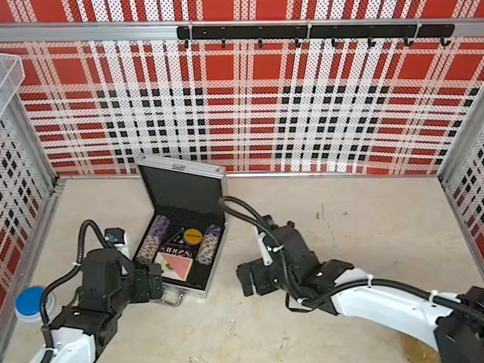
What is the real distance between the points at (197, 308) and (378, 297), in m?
0.491
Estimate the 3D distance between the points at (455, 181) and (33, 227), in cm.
122.3
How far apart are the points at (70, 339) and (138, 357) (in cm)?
35.7
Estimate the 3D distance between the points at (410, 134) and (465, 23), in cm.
32.1
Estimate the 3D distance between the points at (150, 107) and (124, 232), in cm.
44.7
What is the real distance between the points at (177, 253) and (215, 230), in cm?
11.0
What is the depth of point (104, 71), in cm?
100.8
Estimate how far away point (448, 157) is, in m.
1.218
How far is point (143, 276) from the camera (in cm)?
77.3
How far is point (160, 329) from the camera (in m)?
0.933
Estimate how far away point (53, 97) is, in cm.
106.1
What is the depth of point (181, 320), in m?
0.956
